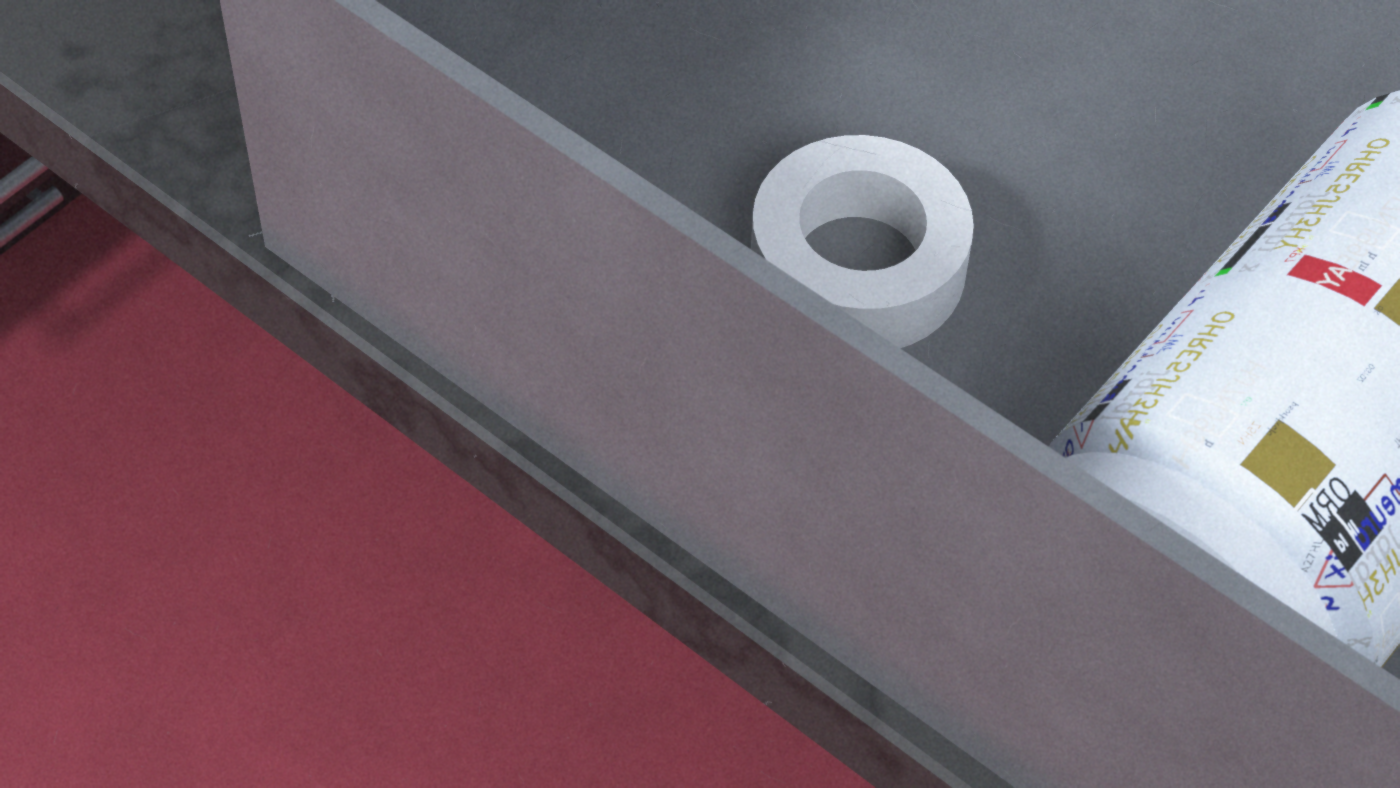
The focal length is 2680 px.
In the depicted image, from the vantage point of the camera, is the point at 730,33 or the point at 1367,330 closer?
the point at 1367,330

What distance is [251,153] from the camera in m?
0.656

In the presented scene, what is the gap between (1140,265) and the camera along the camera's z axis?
687 mm

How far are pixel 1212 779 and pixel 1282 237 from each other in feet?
0.419

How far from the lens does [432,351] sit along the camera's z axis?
0.662 meters

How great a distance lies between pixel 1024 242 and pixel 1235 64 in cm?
8.7

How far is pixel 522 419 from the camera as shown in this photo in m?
0.652

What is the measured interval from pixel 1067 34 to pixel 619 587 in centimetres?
20.2

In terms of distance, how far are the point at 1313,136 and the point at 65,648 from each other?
103.8 cm

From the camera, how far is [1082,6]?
2.420 feet

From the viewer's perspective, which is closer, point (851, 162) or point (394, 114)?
point (394, 114)

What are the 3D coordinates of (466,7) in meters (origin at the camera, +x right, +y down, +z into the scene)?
(-0.060, -0.100, 0.691)

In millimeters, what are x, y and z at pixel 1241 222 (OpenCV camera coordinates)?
(141, -45, 696)

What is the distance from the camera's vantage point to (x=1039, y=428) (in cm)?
65.8

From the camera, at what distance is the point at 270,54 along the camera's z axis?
0.613 meters

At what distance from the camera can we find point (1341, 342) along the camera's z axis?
0.568 m

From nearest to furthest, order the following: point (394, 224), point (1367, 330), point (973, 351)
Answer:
point (1367, 330), point (394, 224), point (973, 351)

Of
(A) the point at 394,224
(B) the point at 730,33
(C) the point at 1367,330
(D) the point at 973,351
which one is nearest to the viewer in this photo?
(C) the point at 1367,330

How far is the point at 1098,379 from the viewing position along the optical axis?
0.666m

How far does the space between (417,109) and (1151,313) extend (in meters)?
0.204

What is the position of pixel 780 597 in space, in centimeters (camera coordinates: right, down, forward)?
(1.9, 4.7, 62.2)

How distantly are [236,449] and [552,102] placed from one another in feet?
3.215
